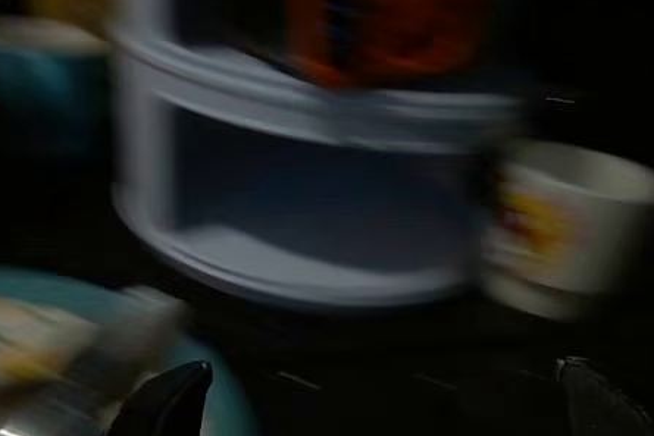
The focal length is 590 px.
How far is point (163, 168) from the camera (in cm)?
31.9
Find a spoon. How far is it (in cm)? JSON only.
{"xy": [33, 417], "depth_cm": 19.1}
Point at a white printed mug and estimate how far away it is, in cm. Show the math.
Position in the image: (569, 225)
Opposite edges: (552, 319), (597, 151)
Apparent size = sqrt((597 - 552)^2 + (319 - 151)^2) = 174 px
True size: about 10.6 cm
Distance = focal length * true size / apparent size = 590 * 10.6 / 174 = 35.9 cm
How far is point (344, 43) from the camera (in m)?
0.252
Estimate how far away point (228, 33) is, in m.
0.298
